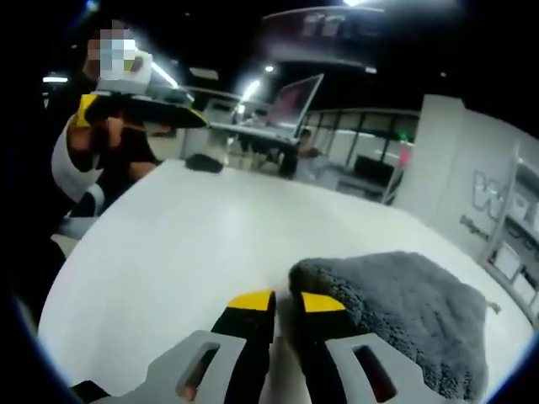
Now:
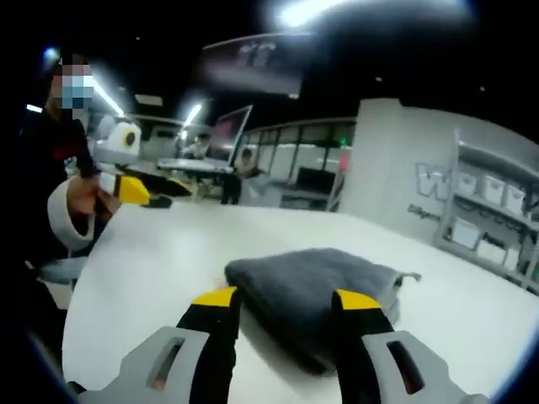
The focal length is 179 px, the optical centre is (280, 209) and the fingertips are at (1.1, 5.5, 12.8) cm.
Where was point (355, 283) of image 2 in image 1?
[457, 309]
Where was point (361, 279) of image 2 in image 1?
[463, 305]
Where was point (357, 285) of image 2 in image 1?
[461, 315]
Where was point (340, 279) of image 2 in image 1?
[442, 301]
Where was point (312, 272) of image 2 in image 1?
[408, 285]
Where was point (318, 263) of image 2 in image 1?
[414, 274]
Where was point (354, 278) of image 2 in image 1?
[455, 302]
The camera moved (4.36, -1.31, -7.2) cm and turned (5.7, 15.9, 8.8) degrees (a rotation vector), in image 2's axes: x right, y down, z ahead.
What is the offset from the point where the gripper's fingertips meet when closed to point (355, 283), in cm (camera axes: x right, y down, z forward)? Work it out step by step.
Same point in image 1: (457, 309)
Lens distortion: too large to triangulate
Estimated depth ≈ 17.3 cm
Right of the camera ≈ 8.3 cm
Down from the camera ≈ 8.1 cm
From the fingertips = (right, down, depth) − fingertips = (8.3, 8.1, 17.3) − (1.1, 5.5, 12.8) = (7.2, 2.6, 4.5) cm
Between the fingers? no
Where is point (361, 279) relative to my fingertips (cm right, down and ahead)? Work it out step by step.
Same point in image 1: (463, 305)
Lens distortion: too large to triangulate
Estimated depth ≈ 17.9 cm
Right of the camera ≈ 9.4 cm
Down from the camera ≈ 8.0 cm
From the fingertips = (right, down, depth) − fingertips = (9.4, 8.0, 17.9) − (1.1, 5.5, 12.8) = (8.3, 2.5, 5.1) cm
Between the fingers? no
